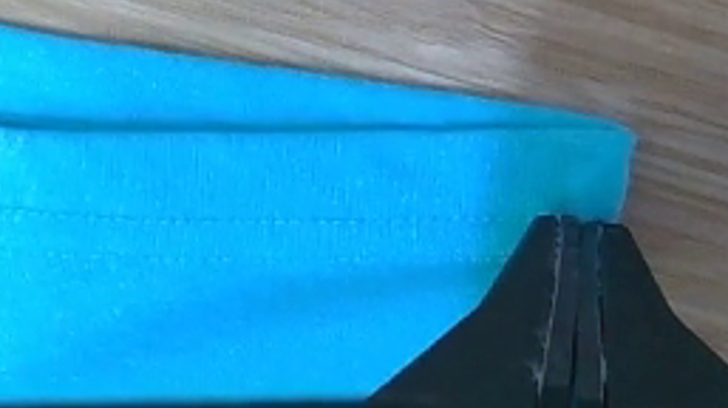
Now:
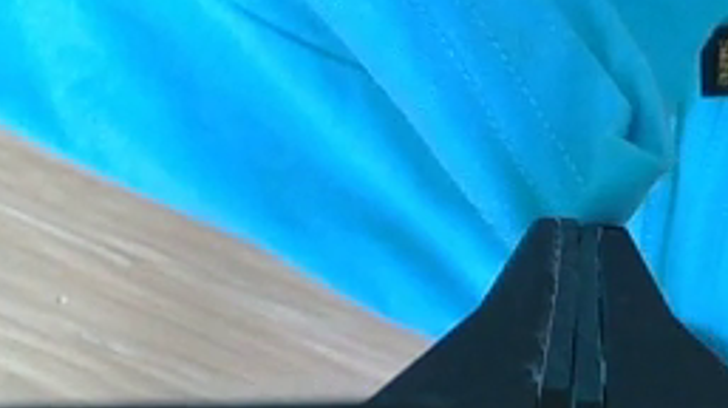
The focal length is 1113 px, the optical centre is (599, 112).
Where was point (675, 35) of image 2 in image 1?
out of view
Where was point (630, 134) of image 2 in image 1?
moved
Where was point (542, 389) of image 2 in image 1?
on the gripper
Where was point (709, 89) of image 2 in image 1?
out of view
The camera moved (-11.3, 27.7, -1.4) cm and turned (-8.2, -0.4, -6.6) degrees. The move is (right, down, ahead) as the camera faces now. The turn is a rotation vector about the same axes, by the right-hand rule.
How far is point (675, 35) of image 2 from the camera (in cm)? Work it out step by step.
In image 1: out of view, so can't triangulate
Estimated depth ≈ 24.8 cm
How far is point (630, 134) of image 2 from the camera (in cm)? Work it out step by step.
In image 1: it moved, so can't triangulate
Estimated depth ≈ 19.8 cm
